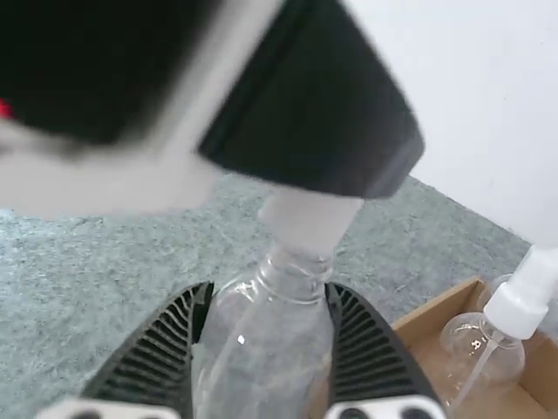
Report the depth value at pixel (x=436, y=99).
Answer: I'd say 46.0 centimetres.
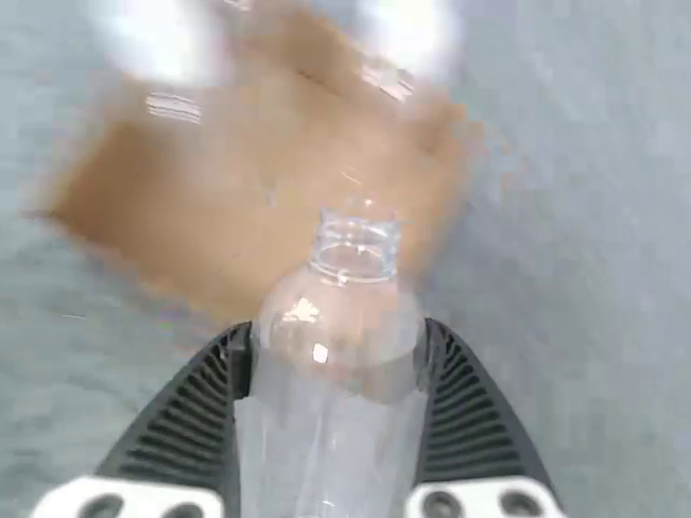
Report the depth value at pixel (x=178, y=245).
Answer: I'd say 27.7 centimetres.
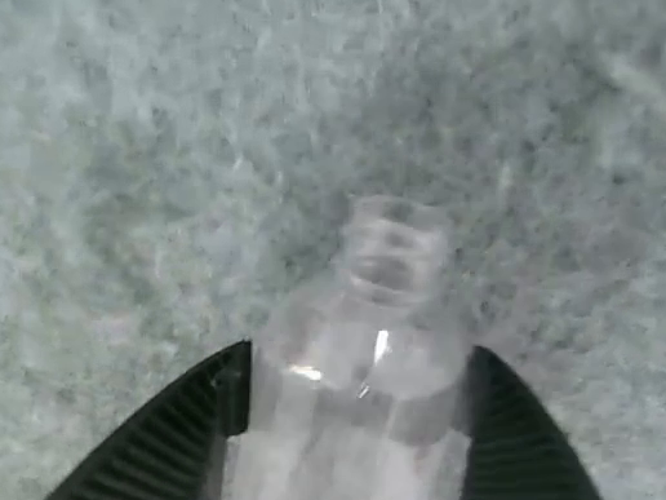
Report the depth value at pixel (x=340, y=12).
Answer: I'd say 11.0 centimetres.
